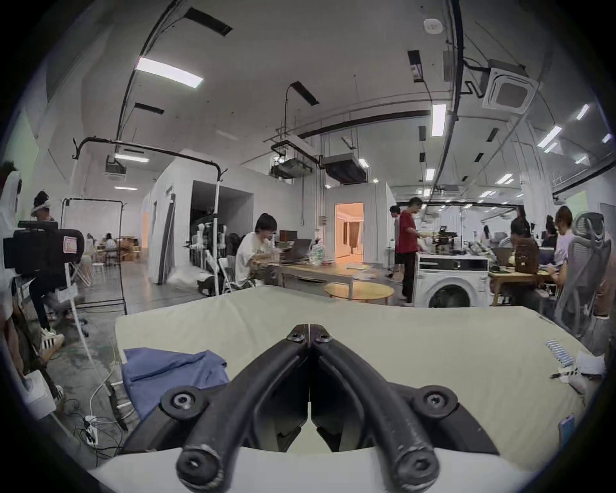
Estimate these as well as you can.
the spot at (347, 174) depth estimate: 18 feet
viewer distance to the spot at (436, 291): 4 feet
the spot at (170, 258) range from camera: 10 feet
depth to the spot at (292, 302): 3 feet
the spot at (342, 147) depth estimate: 22 feet
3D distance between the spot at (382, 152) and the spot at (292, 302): 26 feet
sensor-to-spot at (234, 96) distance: 13 feet
